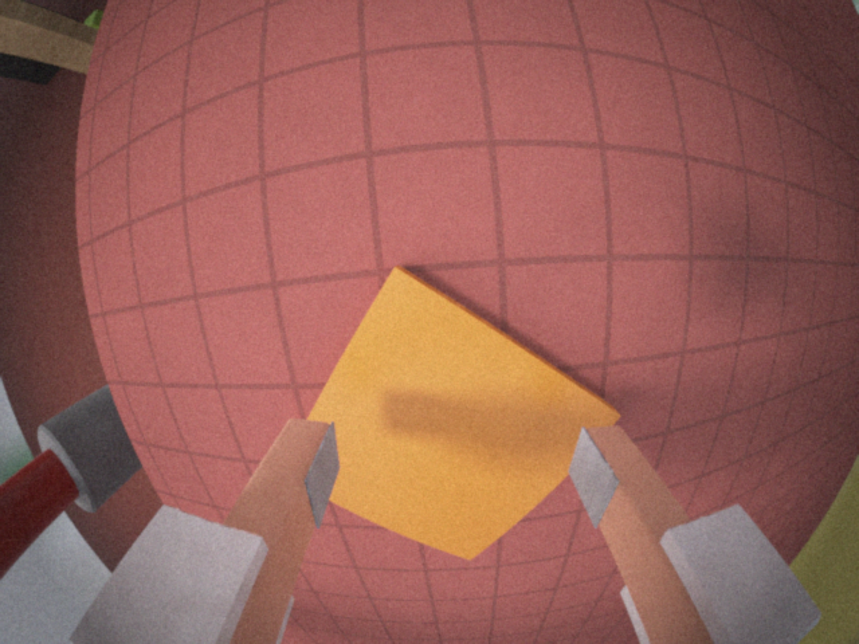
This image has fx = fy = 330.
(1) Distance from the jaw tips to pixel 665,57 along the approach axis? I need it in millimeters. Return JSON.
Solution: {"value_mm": 35}
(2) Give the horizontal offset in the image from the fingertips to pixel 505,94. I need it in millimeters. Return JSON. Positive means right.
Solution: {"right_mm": 16}
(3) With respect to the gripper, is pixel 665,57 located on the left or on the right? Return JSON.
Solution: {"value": "right"}
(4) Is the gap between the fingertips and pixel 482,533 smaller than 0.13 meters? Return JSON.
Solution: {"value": true}
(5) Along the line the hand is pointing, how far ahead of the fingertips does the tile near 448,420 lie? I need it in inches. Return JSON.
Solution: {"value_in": 1}
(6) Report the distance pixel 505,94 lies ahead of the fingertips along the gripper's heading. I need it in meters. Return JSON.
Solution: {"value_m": 0.04}
